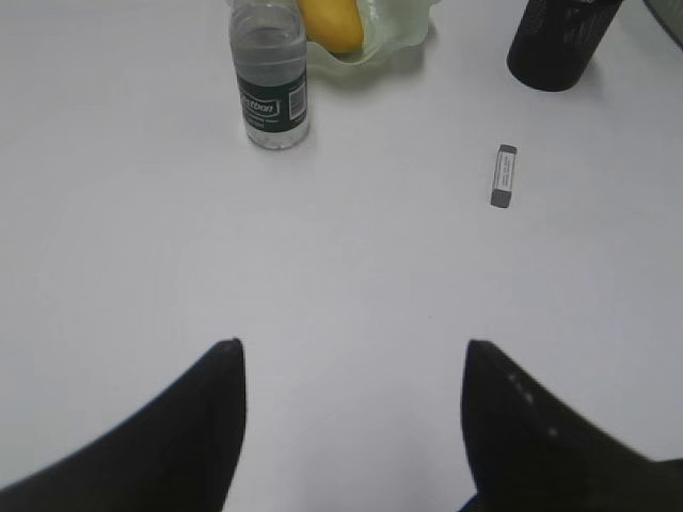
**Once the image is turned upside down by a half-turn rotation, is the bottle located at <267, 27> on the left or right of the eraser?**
right

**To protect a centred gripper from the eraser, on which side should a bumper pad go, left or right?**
right

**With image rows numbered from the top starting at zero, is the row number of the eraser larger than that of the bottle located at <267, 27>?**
yes

